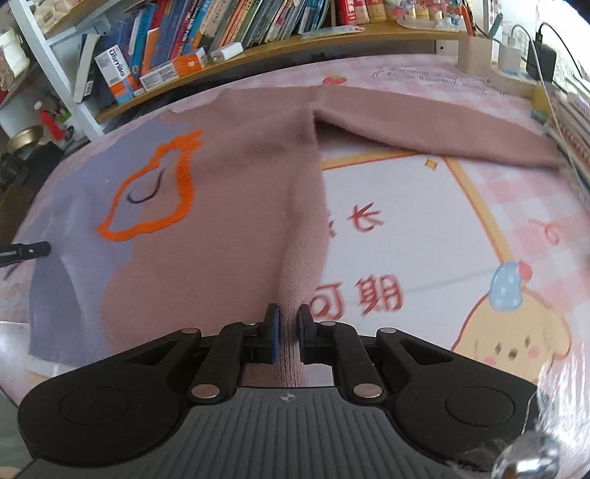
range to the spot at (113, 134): 19.4 inches
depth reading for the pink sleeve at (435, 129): 9.0 inches
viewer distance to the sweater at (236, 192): 9.6 inches
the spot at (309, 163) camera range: 9.5 inches
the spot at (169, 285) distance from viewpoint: 7.1 inches
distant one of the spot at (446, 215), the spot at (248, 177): The spot at (248, 177)
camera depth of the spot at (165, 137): 14.0 inches
